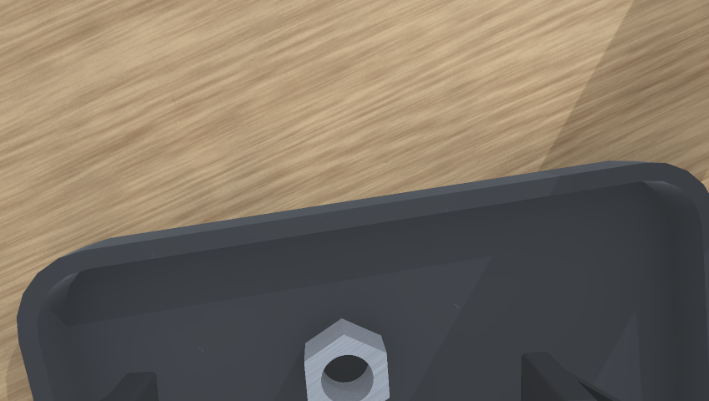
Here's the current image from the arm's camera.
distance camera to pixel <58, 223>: 18.6 cm.
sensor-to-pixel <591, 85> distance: 19.6 cm.
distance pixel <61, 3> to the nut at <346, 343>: 16.8 cm.
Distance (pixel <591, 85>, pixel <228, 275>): 16.9 cm.
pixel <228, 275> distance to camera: 19.1 cm.
